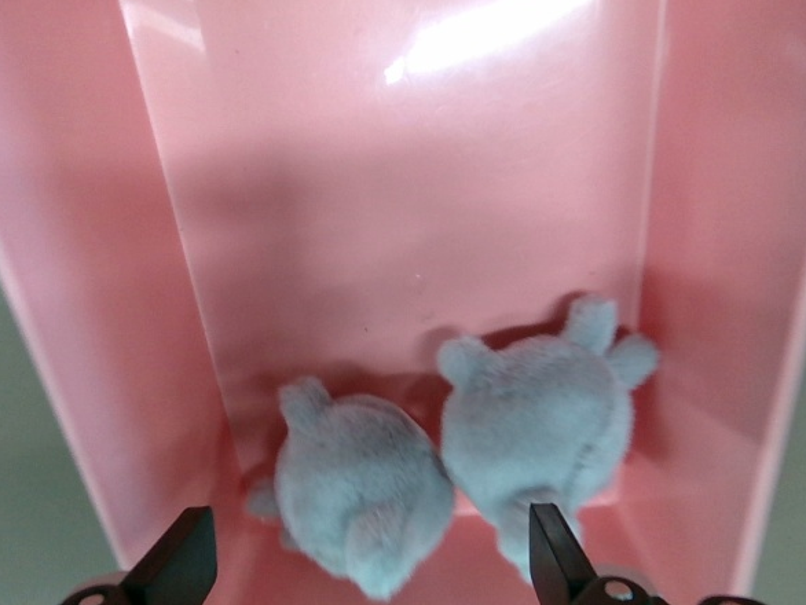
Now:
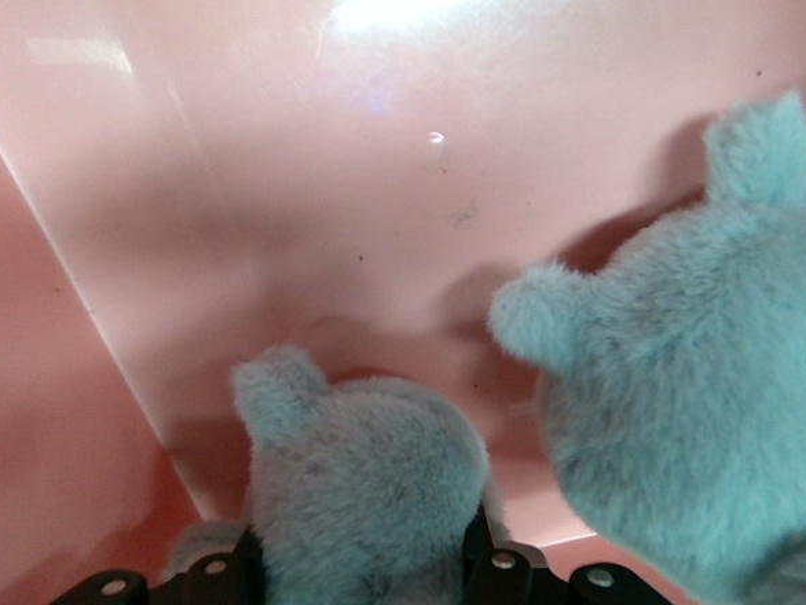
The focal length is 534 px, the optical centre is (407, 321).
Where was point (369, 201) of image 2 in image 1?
[376, 301]
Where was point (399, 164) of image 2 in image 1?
[396, 285]
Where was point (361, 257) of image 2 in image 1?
[366, 329]
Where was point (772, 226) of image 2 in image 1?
[576, 358]
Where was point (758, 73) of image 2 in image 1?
[591, 273]
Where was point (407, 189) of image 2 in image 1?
[398, 298]
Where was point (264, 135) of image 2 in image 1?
[326, 259]
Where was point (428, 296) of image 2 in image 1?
[400, 356]
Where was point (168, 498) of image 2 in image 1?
[223, 448]
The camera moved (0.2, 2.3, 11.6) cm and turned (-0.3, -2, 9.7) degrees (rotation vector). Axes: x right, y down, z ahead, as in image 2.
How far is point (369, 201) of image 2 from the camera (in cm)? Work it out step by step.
Same point in image 1: (376, 301)
Lens distortion: small
Without the rotation = (376, 301) rotated by (0.3, 2, -9.7) degrees = (391, 302)
Parallax in y = 302 - 201 = 101 px
Pixels from centre = 302 - 321 = -19 px
Depth = (focal length × move down - pixels from centre × move ahead) / parallax = (534 × 2.3 - (-19) × 11.6) / 101 = (1228.2 - (-220.4)) / 101 = 1448.6 / 101 = 14.3 cm
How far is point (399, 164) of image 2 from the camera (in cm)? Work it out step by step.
Same point in image 1: (396, 285)
Lens distortion: small
Without the rotation = (396, 285) rotated by (0.3, 2, -9.7) degrees = (408, 283)
Parallax in y = 283 - 164 = 119 px
Pixels from centre = 283 - 321 = -38 px
Depth = (focal length × move down - pixels from centre × move ahead) / parallax = (534 × 2.3 - (-38) × 11.6) / 119 = (1228.2 - (-440.8)) / 119 = 1669 / 119 = 14.0 cm
